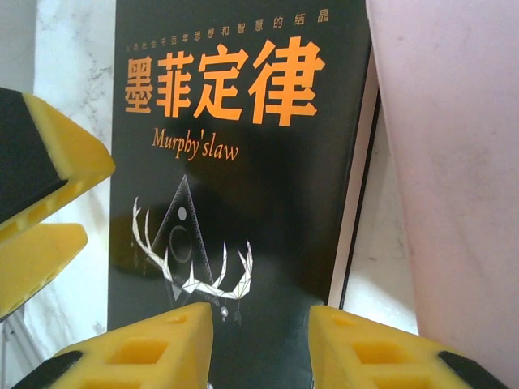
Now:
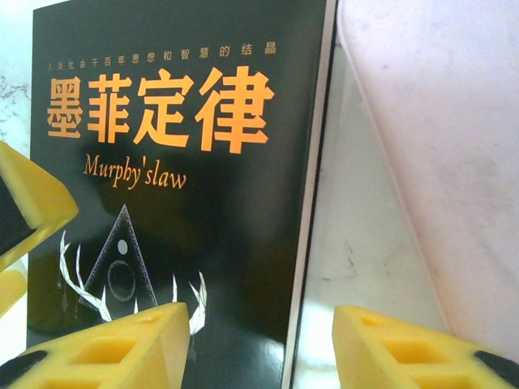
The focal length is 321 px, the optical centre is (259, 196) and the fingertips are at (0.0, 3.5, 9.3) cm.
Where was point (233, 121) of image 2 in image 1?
[284, 93]
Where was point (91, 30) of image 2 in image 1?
[161, 11]
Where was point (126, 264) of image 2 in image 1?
[185, 229]
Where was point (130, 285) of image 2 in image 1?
[187, 248]
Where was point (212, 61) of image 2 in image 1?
[266, 33]
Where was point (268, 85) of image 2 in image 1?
[320, 55]
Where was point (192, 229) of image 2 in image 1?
[242, 199]
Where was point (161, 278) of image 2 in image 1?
[214, 244]
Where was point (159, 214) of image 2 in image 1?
[213, 184]
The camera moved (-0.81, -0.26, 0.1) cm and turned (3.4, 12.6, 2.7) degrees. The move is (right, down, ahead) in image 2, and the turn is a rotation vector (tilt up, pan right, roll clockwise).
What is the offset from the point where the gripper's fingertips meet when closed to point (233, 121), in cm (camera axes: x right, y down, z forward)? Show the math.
In image 1: (284, 93)
Lens distortion: small
With the camera's turn undone = (284, 93) rotated by (-3.4, -12.6, -2.7) degrees = (209, 114)
Shift in x = 209 - 233 = -24 px
Pixels from centre = 209 - 259 = -50 px
Depth = (focal length * move right - pixels from centre * move ahead) / shift = (321 * (-0.81) - (-50) * 0.1) / (-24) = (-260.01 - (-5)) / (-24) = -255.01 / (-24) = 10.6 cm
Right of the camera = (x - centre x) * depth / focal length = (233 - 259) * 10.6 / 321 = -0.9 cm
Down from the camera = (y - centre y) * depth / focal length = (121 - 196) * 10.6 / 321 = -2.5 cm
From the fingertips = (right, down, depth) - fingertips = (-0.9, -2.5, 10.6) - (0.0, 3.5, 9.3) = (-0.9, -6.0, 1.3) cm
If I closed now, would that point be between the fingertips? no
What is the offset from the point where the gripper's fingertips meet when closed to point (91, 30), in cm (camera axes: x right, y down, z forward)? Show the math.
In image 1: (161, 11)
Lens distortion: small
With the camera's turn undone = (161, 11) rotated by (-3.4, -12.6, -2.7) degrees = (73, 25)
Shift in x = 73 - 91 = -18 px
Pixels from centre = 73 - 259 = -186 px
Depth = (focal length * move right - pixels from centre * move ahead) / shift = (321 * (-0.81) - (-186) * 0.1) / (-18) = (-260.01 - (-18.6)) / (-18) = -241.41 / (-18) = 13.4 cm
Right of the camera ~ -7.1 cm
Down from the camera ~ -7.1 cm
From the fingertips = (right, down, depth) - fingertips = (-7.1, -7.1, 13.4) - (0.0, 3.5, 9.3) = (-7.1, -10.6, 4.1) cm
If I closed now, would that point be between the fingertips? no
